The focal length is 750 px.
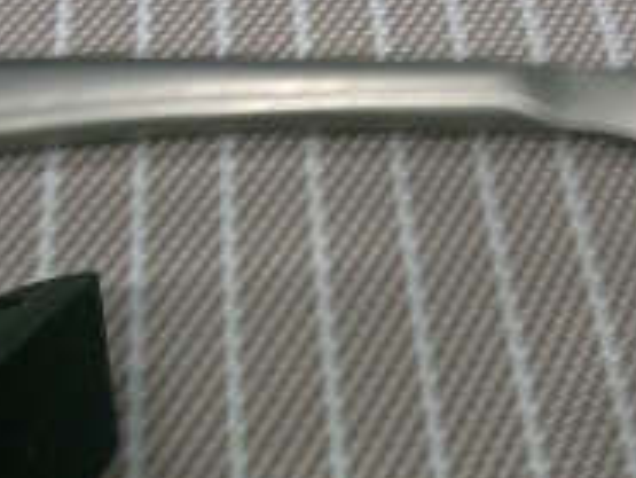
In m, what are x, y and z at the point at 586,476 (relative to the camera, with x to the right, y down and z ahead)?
(0.035, 0.031, 0.092)

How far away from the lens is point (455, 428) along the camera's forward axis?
3.77 inches

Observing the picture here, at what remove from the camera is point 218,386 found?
10.0cm

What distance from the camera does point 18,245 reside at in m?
0.11

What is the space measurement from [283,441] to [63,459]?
0.03 meters

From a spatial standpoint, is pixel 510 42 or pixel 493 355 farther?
pixel 510 42

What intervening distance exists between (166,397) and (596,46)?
0.09m

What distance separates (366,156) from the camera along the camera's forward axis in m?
0.11

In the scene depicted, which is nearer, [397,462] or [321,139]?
[397,462]

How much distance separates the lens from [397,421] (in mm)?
97

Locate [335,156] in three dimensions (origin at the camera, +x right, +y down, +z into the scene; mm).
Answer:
(3, -12, 114)

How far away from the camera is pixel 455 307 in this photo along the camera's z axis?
103 mm

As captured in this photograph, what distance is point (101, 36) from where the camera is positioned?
0.13 m

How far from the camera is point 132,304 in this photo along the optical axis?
0.11 metres
